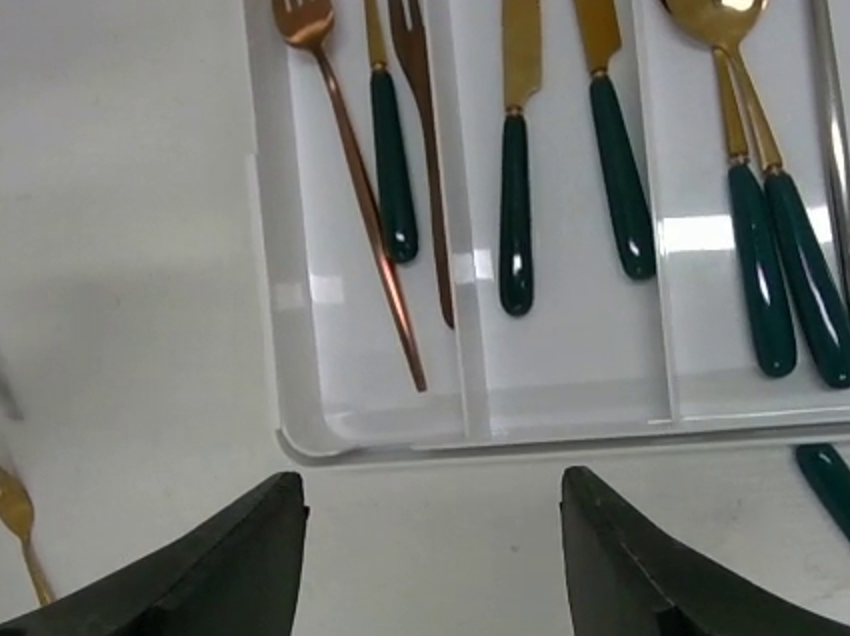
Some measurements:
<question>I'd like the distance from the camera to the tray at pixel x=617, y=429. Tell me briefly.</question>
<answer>Roughly 13 inches from the viewpoint.</answer>
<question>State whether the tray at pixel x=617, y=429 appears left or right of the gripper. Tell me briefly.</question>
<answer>Right for the tray at pixel x=617, y=429.</answer>
